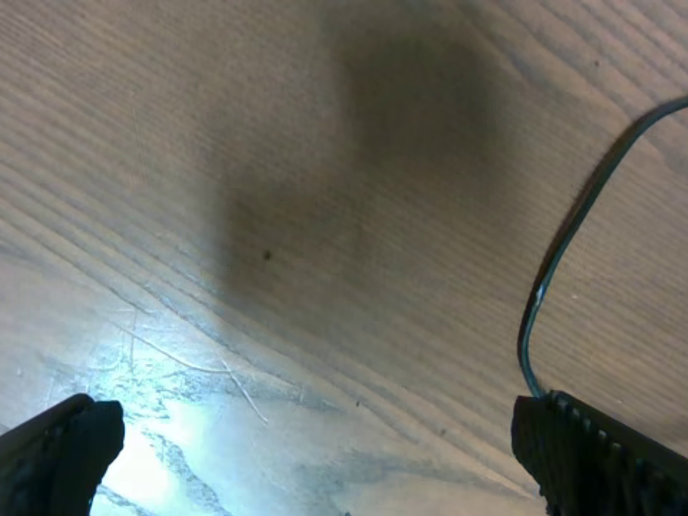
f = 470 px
Relative to the camera, the surface at x=668, y=237 sits at a depth of 9.6 inches.
The surface at x=561, y=318 has a depth from the camera of 9.1 inches.
Relative to the camera, the surface at x=70, y=182 sits at a depth of 7.5 inches.
The Euclidean distance from the surface at x=195, y=197 to the surface at x=561, y=318 measures 7.2 inches.
